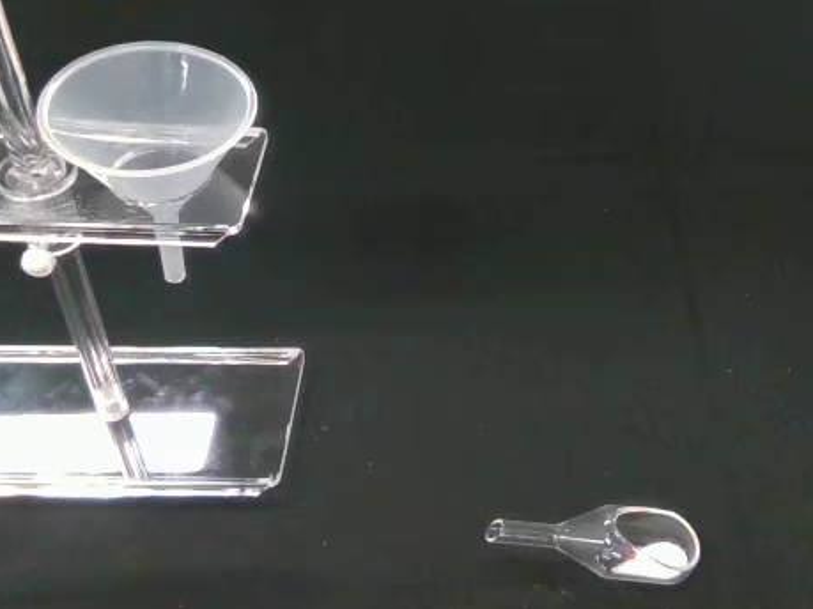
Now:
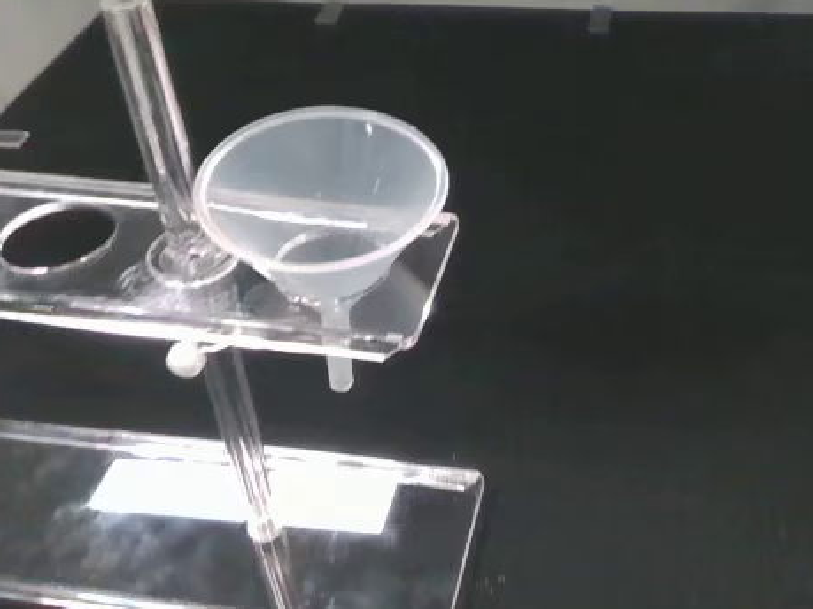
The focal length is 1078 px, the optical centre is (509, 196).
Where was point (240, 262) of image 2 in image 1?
[79, 175]
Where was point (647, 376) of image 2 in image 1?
[438, 260]
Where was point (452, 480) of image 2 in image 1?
[277, 357]
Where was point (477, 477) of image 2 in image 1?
[298, 352]
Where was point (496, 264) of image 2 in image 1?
[303, 177]
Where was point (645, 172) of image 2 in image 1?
[431, 90]
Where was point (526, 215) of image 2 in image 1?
[327, 133]
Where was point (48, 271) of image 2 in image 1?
out of view
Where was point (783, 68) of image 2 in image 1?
out of view
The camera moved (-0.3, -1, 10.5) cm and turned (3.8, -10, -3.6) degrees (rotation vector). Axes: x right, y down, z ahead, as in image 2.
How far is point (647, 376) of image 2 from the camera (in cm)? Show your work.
Same point in image 1: (438, 260)
Lens distortion: small
Corrected for the turn = (438, 260) rotated by (-3.8, 10, 3.6) degrees = (621, 334)
Parallax in y = 334 - 376 = -42 px
Pixels from centre = 334 - 196 = 138 px
Depth = (focal length * move down - pixels from centre * move ahead) / parallax = (1078 * (-1) - 138 * 10.5) / (-42) = (-1078 - 1449) / (-42) = -2527 / (-42) = 60.2 cm
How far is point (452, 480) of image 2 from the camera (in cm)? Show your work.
Same point in image 1: (277, 357)
Lens distortion: small
Corrected for the turn = (277, 357) rotated by (-3.8, 10, 3.6) degrees = (455, 418)
Parallax in y = 418 - 480 = -62 px
Pixels from centre = 418 - 196 = 222 px
Depth = (focal length * move down - pixels from centre * move ahead) / parallax = (1078 * (-1) - 222 * 10.5) / (-62) = (-1078 - 2331) / (-62) = -3409 / (-62) = 55.0 cm
